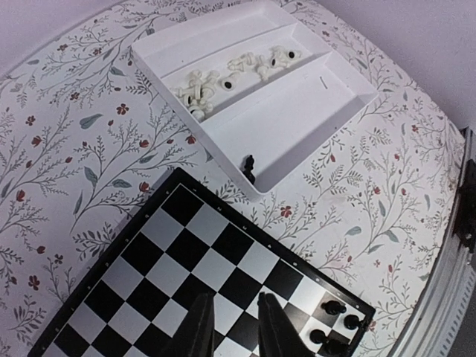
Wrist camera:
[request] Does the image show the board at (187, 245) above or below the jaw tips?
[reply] The board at (187, 245) appears above the jaw tips in the image.
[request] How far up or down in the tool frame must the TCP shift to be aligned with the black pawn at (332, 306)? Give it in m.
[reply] You'd move 0.136 m down.
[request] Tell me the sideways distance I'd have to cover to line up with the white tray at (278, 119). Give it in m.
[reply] Roughly 0.054 m right.
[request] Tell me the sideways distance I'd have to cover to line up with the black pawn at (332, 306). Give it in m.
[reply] Roughly 0.101 m right.
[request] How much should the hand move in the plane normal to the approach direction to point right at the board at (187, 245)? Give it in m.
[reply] It's 0.047 m left and 0.075 m down in the gripper's frame.
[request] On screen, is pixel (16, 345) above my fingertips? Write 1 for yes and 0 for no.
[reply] 0.
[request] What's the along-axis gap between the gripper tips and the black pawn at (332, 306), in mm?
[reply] Approx. 85 mm.
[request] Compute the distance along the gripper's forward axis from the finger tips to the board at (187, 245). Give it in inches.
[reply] Still 4.7 in.
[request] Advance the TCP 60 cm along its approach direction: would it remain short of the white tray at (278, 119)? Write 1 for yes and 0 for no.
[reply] 0
